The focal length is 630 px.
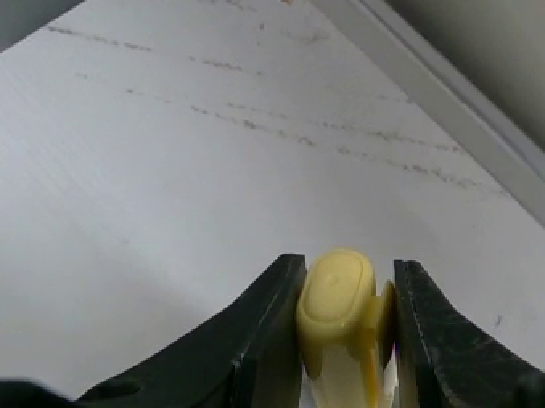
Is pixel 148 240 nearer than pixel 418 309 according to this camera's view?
No

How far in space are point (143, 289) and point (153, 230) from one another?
31 mm

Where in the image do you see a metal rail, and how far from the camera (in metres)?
(499, 153), 0.372 metres

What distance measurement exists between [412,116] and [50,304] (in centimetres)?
21.8

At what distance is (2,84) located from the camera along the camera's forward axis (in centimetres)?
35.9

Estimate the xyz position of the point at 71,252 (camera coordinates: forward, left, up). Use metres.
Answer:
(0.333, 0.098, -0.024)

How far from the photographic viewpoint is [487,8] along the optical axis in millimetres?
358

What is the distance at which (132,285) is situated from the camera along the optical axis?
0.329 metres

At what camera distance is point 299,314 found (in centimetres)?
12.2

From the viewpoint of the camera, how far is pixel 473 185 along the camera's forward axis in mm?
355

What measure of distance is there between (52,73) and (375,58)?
7.23 inches

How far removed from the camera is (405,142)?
36.1cm

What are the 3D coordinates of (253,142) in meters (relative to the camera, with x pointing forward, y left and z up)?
(0.356, 0.010, 0.034)

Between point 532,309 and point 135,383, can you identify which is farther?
point 532,309

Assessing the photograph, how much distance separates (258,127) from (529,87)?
0.545 feet

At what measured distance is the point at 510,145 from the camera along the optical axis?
0.377 m

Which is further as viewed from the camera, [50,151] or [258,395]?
[50,151]

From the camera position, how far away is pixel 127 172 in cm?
34.7
